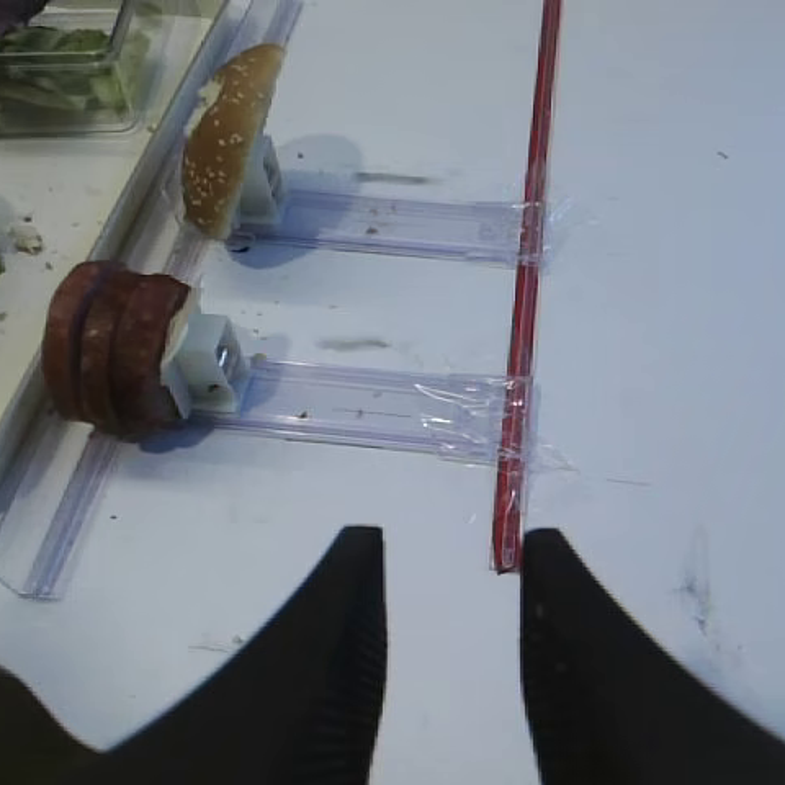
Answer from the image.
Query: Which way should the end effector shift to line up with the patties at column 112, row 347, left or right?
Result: Left
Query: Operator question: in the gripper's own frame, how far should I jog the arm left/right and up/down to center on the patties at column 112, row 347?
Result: 12.2 centimeters left, 2.5 centimeters down
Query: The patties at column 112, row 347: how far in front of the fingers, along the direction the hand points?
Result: Roughly 17.3 centimeters
